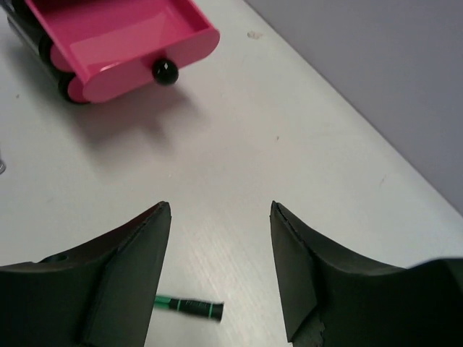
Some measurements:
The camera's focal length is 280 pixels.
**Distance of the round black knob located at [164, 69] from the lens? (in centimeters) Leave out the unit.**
31.7

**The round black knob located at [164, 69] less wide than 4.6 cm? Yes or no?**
Yes.

